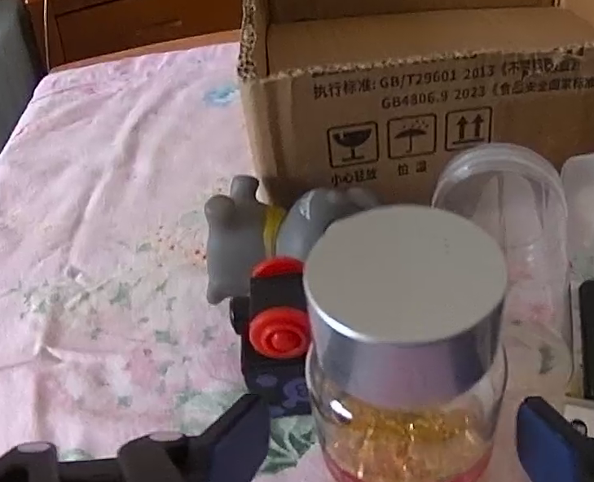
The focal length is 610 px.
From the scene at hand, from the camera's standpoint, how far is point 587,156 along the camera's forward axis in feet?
0.736

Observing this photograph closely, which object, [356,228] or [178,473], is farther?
[356,228]

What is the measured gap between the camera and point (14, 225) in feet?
1.005

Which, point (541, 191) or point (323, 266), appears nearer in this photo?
point (323, 266)

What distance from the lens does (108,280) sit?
0.856 feet

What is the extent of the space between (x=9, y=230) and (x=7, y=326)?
76mm

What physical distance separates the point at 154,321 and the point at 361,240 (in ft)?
0.464

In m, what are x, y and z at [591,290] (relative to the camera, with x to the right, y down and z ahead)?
(0.107, 0.018, 0.204)

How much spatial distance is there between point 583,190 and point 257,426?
0.174 meters

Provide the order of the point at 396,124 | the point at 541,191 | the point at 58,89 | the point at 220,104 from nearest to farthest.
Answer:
the point at 541,191 < the point at 396,124 < the point at 220,104 < the point at 58,89

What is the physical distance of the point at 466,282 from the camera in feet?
0.362

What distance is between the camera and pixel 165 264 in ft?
0.868

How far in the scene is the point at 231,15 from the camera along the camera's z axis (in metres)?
1.152

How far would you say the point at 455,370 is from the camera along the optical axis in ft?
0.352

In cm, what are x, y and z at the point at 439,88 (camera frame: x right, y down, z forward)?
(5.4, -6.0, 22.7)

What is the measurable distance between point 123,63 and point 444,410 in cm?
41.5

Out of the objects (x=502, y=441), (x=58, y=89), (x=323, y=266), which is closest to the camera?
(x=323, y=266)

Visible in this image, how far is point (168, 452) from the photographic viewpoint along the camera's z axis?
0.098m

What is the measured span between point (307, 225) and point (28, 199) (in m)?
0.196

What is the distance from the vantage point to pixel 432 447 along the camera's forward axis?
12.2 centimetres

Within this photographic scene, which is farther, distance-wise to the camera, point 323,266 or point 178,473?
point 323,266

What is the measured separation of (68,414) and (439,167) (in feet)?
0.588

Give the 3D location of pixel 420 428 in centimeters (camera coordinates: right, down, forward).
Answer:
(2.4, 3.8, 11.8)
